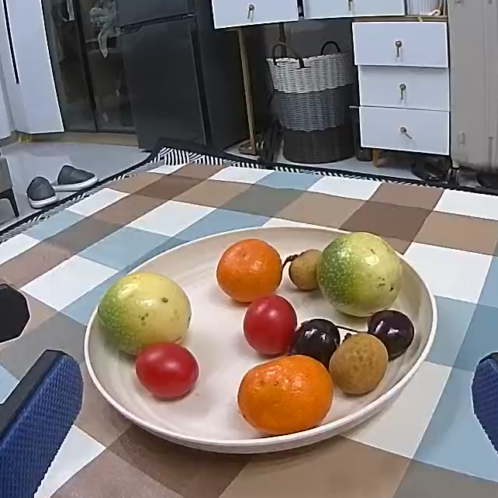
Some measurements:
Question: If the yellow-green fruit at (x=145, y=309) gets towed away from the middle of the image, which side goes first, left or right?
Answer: left

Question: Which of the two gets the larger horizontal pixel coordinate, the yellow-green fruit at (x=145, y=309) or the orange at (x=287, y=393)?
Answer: the orange

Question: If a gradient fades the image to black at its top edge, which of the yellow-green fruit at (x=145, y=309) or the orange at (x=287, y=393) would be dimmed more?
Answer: the yellow-green fruit

